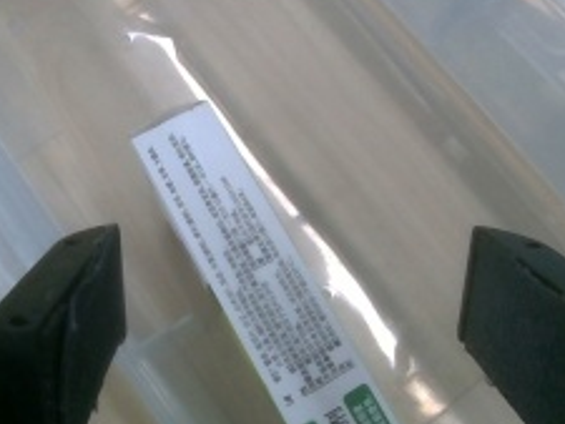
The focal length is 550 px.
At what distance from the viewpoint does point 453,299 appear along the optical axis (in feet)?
0.852

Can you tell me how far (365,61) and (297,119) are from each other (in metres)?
0.048

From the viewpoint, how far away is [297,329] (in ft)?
0.502

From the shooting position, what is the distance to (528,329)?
0.282 feet

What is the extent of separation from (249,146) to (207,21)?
73 mm

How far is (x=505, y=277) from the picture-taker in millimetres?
92

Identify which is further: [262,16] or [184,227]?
[262,16]

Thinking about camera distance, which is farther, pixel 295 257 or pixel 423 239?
pixel 423 239

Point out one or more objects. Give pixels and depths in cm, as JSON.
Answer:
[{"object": "carton", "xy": [264, 299], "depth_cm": 15.4}]

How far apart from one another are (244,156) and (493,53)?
14.1 cm

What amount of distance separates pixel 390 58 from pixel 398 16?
2.5 centimetres

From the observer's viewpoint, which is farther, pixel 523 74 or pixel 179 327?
pixel 523 74

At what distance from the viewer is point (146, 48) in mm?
278

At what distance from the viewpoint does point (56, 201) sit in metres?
0.254

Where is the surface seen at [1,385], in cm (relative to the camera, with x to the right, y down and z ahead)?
(-3.5, 2.1, 6.4)

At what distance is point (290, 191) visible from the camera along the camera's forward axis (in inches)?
10.45

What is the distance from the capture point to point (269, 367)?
15.0cm

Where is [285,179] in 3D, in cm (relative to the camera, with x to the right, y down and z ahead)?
(0.1, -1.6, 26.7)
